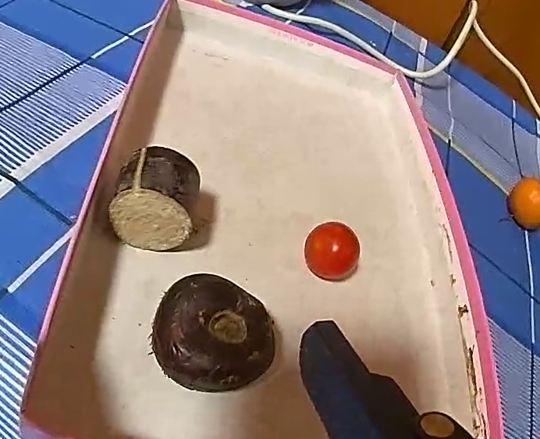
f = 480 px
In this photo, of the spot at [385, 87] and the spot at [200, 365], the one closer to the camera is the spot at [200, 365].
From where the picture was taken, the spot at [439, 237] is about 26.5 cm away.
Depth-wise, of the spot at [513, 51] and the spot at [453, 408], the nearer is the spot at [453, 408].
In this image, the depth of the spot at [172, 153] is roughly 19.1 cm.
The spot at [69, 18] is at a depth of 30.1 cm.
